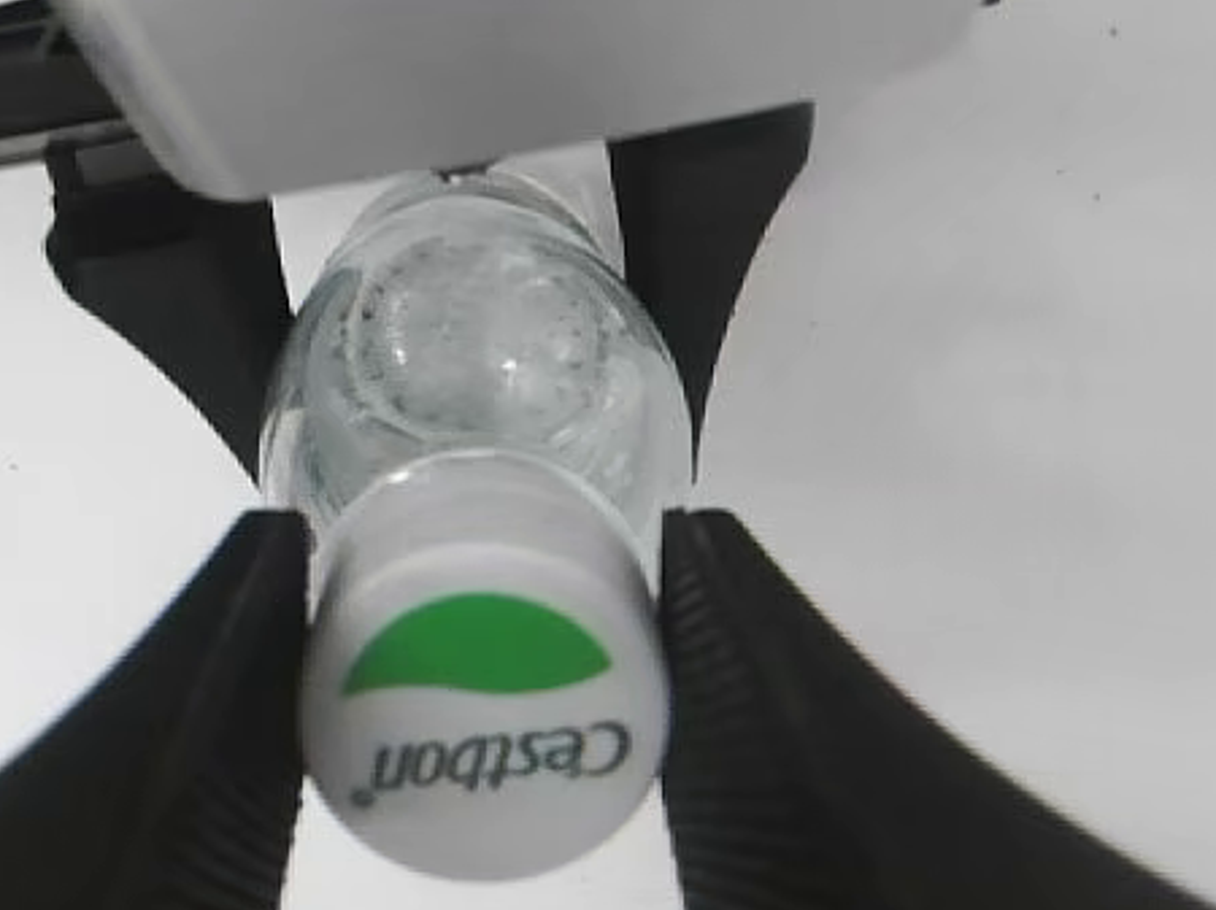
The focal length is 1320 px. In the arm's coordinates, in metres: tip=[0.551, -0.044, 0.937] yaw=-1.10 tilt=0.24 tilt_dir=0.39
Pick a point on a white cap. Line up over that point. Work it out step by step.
White cap: pixel (479, 711)
Where the gripper would land: (488, 614)
Gap right in the image: about -0.001 m
Gap up in the image: about 0.000 m
Image right, in the arm's axes = (cos(yaw), sin(yaw)) = (cos(-1.10), sin(-1.10)) = (0.454, -0.891)
Image up, in the arm's axes = (-sin(yaw), cos(yaw)) = (0.891, 0.454)
Move = gap right * image right + gap up * image up = -0.001 * (0.454, -0.891) + 0.000 * (0.891, 0.454) = (0.000, 0.001) m
New position = tip + move = (0.551, -0.044) + (0.000, 0.001) = (0.551, -0.043) m
Length of the move = sqrt(0.000^2 + 0.001^2) = 0.001 m
Already lined up (within 0.02 m)? 0.001 < 0.02, so yes
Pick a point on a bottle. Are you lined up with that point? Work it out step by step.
Bottle: pixel (479, 346)
Where the gripper would land: (488, 614)
Gap right in the image: about 0.000 m
Gap up in the image: about 0.018 m
Image right, in the arm's axes = (cos(yaw), sin(yaw)) = (cos(-1.10), sin(-1.10)) = (0.454, -0.891)
Image up, in the arm's axes = (-sin(yaw), cos(yaw)) = (0.891, 0.454)
Move = gap right * image right + gap up * image up = 0.000 * (0.454, -0.891) + 0.018 * (0.891, 0.454) = (0.016, 0.008) m
New position = tip + move = (0.551, -0.044) + (0.016, 0.008) = (0.567, -0.036) m
Length of the move = sqrt(0.016^2 + 0.008^2) = 0.018 m
Lined up (within 0.02 m)? 0.018 < 0.02, so yes
